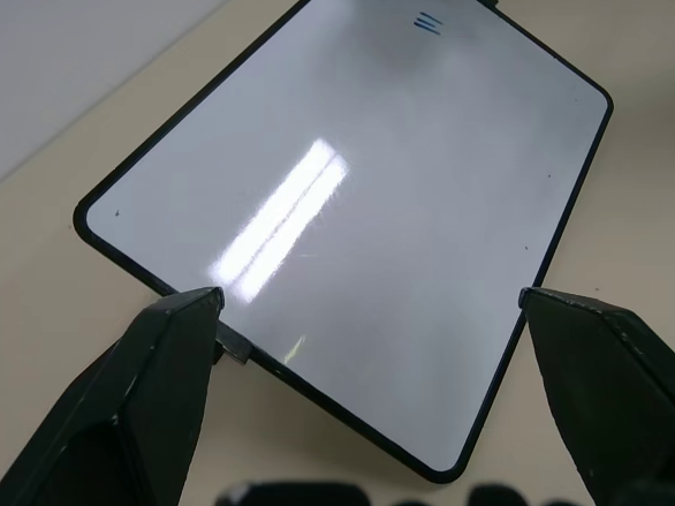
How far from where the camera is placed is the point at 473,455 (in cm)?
19.1

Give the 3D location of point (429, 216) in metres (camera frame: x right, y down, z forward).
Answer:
(0.043, -0.017, 0.212)

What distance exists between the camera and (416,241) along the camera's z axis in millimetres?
206

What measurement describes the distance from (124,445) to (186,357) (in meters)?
0.021

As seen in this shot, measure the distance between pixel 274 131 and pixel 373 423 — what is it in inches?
5.03

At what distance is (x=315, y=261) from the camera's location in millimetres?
186

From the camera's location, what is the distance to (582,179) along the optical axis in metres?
0.259

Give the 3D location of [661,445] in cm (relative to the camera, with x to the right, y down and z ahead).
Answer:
(4.5, 2.7, 6.1)

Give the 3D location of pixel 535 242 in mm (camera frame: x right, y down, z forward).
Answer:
(101, -5, 232)

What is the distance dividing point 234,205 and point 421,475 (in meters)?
0.130

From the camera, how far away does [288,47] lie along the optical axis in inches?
8.34

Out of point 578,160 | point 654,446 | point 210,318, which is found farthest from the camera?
point 578,160

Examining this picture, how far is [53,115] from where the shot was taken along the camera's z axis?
31.9cm

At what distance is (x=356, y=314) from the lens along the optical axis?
186 mm

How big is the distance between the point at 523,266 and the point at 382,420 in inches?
4.16

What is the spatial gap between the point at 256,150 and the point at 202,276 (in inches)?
2.32

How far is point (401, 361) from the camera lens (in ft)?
0.613

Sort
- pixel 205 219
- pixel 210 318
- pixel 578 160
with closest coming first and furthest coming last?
1. pixel 210 318
2. pixel 205 219
3. pixel 578 160

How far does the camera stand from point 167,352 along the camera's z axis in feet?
0.229

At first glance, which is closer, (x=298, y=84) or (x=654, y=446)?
(x=654, y=446)

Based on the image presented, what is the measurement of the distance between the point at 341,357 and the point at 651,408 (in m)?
0.124

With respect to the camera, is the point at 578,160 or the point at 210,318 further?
the point at 578,160
